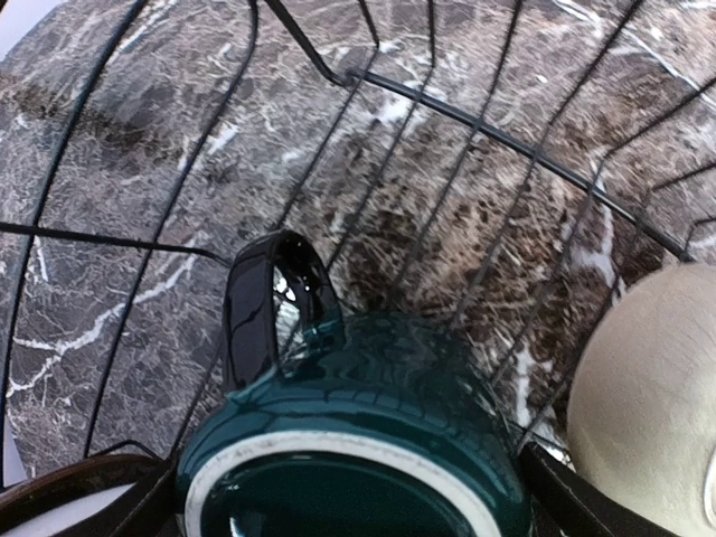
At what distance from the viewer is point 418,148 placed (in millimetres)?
166

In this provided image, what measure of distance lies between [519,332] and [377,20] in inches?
6.59

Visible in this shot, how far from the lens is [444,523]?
63mm

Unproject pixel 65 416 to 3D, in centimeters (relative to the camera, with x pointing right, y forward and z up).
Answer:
(-21.2, 21.8, -11.0)

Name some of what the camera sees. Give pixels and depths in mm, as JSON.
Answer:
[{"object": "bowl", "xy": [650, 404], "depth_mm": 85}, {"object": "dark teal mug", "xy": [368, 404], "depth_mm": 69}]

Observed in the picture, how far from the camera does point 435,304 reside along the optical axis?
6.48 inches

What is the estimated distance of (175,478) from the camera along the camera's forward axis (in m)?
0.08

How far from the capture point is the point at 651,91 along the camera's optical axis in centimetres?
13.9

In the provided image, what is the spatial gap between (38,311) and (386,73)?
11.28 inches

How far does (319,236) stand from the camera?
17.6cm

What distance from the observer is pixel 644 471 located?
0.08m

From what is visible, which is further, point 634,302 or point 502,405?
point 502,405

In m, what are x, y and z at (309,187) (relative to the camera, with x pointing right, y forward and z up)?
(-0.018, 0.176, 0.038)

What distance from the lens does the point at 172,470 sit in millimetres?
78

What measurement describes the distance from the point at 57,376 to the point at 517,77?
34.6cm

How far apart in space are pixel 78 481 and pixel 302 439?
3.89 inches

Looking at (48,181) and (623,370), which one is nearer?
(48,181)

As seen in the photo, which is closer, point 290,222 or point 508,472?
point 508,472
